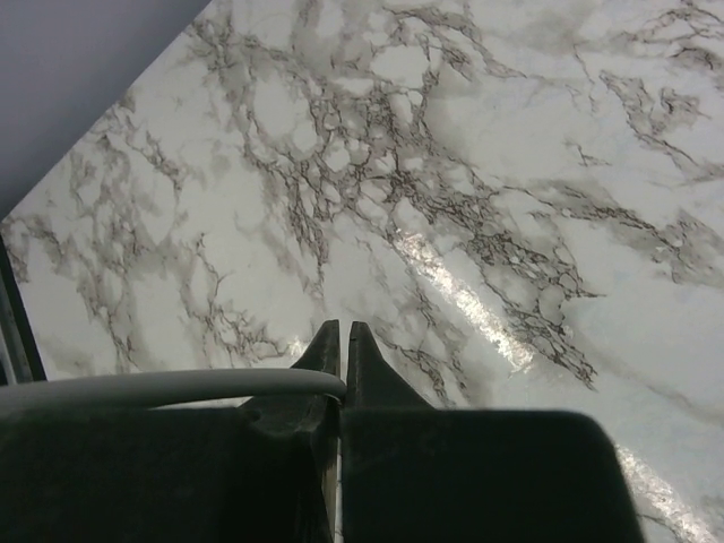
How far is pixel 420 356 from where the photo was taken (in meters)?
0.31

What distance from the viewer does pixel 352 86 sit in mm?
395

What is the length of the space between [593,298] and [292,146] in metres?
0.28

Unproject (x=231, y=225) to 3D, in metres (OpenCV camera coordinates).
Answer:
(-0.121, -0.044, 0.403)

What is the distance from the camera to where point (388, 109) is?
37.4 centimetres

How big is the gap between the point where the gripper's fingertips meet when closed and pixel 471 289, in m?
0.18

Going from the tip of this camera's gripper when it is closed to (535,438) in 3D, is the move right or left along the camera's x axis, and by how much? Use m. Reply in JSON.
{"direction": "right", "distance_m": 0.019}

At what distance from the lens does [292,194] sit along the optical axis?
387mm

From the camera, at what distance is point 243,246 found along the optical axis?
39.1 cm

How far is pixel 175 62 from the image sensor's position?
1.632ft

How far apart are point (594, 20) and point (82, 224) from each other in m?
0.52

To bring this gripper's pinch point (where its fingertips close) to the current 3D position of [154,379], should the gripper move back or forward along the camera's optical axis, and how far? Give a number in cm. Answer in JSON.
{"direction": "back", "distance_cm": 8.1}

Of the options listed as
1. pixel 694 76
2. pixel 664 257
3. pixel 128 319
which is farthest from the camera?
pixel 128 319

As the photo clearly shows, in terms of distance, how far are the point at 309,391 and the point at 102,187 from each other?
1.648ft

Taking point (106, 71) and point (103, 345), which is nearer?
point (103, 345)

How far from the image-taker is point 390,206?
349 mm

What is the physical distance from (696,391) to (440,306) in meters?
0.15

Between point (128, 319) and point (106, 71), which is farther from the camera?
point (106, 71)

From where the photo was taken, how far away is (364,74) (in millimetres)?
394

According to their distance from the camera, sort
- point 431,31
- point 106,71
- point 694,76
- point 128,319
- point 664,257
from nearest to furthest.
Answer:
1. point 664,257
2. point 694,76
3. point 431,31
4. point 128,319
5. point 106,71

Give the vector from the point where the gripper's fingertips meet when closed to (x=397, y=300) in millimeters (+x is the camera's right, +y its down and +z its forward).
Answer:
(30, 0, 177)

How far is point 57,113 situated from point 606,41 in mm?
580

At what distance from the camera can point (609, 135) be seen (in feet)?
0.99

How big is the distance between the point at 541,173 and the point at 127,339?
0.39 metres

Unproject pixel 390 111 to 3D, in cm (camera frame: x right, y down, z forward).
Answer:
(2.2, -13.7, 37.3)

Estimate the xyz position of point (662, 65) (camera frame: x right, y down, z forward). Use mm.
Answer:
(204, -143, 301)

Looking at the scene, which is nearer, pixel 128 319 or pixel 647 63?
pixel 647 63
